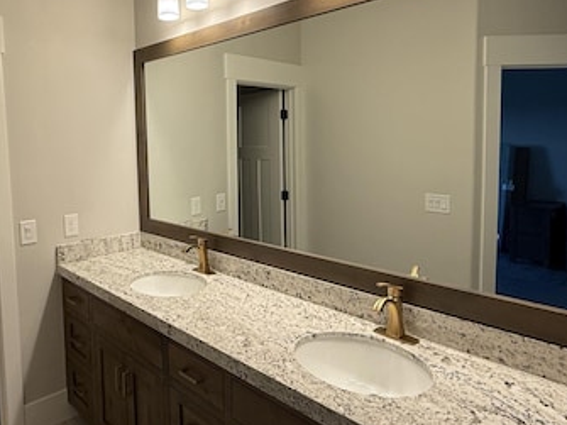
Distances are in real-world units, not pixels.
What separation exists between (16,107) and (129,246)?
99cm

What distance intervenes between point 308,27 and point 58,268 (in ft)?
5.79

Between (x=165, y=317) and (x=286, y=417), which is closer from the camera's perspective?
(x=286, y=417)

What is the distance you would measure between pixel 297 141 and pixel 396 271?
2.31 ft

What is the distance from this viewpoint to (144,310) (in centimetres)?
169

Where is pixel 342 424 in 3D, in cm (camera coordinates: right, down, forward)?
(13, 48, 108)

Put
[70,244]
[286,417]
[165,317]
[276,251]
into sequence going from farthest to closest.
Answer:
[70,244]
[276,251]
[165,317]
[286,417]

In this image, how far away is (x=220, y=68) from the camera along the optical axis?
6.98ft

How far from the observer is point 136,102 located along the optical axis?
249 cm

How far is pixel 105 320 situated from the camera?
1.98m

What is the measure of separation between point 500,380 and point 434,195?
0.57 meters

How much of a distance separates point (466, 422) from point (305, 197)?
1.03 meters

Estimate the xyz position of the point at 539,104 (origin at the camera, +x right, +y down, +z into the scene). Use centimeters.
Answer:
(71, -31, 131)

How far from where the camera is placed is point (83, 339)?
2183mm

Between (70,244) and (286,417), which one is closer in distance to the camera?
(286,417)

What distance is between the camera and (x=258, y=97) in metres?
2.03

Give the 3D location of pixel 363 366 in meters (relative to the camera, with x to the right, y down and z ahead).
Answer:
(0.25, 0.49, 1.52)

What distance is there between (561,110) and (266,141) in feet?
3.76

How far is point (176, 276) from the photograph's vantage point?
2201mm

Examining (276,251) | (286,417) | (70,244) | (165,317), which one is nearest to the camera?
(286,417)

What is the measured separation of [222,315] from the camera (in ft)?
5.43

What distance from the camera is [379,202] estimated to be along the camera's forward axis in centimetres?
169

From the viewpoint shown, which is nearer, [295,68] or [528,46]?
[528,46]
